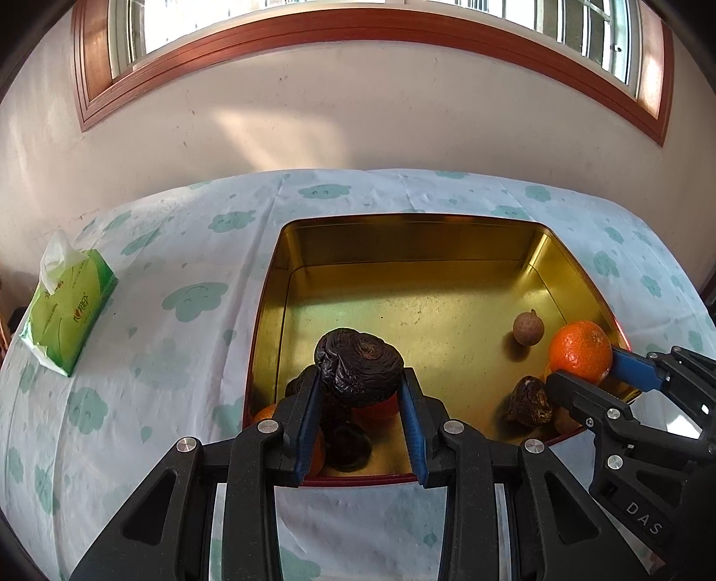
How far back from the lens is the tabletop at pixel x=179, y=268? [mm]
I'd say 243 mm.
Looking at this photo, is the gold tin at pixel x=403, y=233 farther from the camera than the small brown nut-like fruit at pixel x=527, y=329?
Yep
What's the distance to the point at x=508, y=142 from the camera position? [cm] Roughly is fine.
Estimated at 43 cm.
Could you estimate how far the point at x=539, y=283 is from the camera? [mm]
It's roughly 224 mm from the lens.
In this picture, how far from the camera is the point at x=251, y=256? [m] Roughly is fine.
Around 0.25 m.
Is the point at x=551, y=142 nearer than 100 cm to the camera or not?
Yep
